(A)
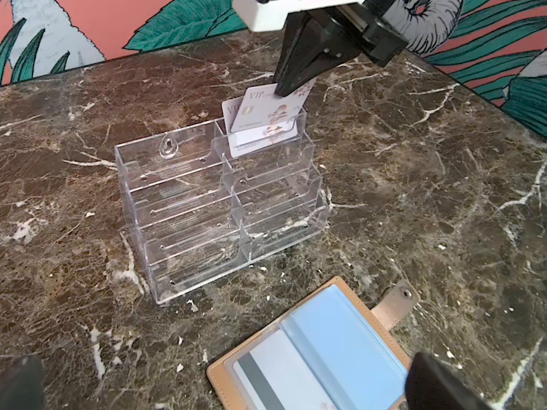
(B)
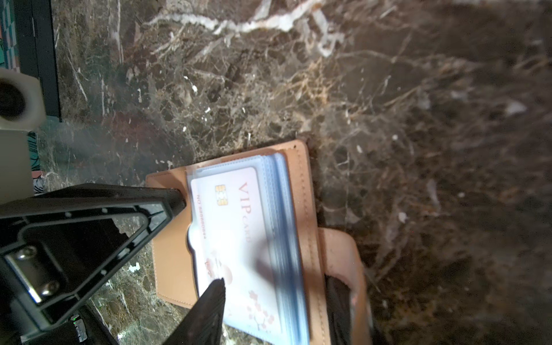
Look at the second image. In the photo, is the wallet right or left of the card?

right

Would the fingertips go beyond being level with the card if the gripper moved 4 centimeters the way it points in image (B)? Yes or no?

yes

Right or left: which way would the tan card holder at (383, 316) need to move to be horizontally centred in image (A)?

left

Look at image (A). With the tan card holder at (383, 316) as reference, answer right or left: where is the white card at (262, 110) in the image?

left

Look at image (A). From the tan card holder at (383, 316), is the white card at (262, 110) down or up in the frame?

up

